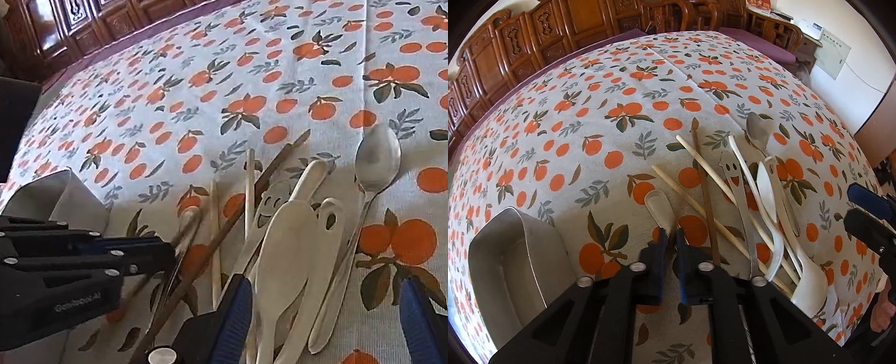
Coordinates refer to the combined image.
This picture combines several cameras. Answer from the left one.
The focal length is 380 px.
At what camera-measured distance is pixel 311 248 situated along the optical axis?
0.198 m

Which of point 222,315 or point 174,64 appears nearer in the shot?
point 222,315

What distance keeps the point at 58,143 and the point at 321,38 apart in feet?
1.377

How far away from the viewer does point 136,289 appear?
25.6 cm

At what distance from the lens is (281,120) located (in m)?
0.309

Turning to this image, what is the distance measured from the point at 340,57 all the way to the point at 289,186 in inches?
6.56

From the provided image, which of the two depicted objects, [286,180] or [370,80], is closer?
[286,180]

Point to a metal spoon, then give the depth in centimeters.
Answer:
[377,152], 21.8 centimeters

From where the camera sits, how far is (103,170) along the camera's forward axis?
40.7 cm

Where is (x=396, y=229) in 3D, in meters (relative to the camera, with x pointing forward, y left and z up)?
(0.188, -0.092, -0.026)

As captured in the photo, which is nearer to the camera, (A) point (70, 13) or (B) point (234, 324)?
(B) point (234, 324)

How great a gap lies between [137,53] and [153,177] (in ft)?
1.446

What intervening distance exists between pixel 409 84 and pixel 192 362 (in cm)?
26.7

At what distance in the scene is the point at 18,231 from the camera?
20.3 cm

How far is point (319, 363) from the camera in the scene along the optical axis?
0.525 ft

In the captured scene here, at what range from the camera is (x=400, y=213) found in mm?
192

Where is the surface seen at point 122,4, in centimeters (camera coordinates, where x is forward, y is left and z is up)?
(144.4, 46.6, 72.7)

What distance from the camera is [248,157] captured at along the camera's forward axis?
11.50 inches
